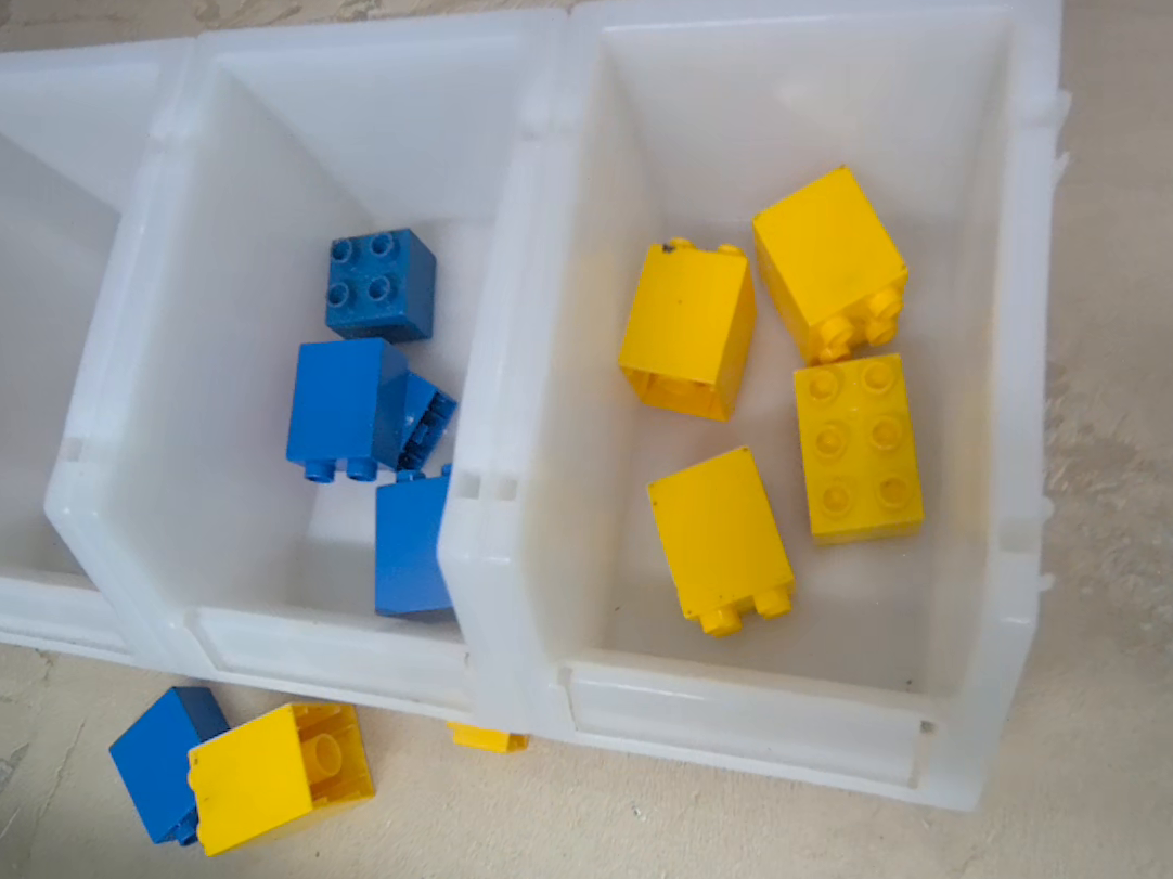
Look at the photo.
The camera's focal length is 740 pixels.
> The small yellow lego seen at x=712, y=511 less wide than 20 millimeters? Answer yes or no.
No
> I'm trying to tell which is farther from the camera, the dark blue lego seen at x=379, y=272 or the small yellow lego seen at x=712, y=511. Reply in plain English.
In terms of distance to the camera, between the dark blue lego seen at x=379, y=272 and the small yellow lego seen at x=712, y=511 the larger belongs to the dark blue lego.
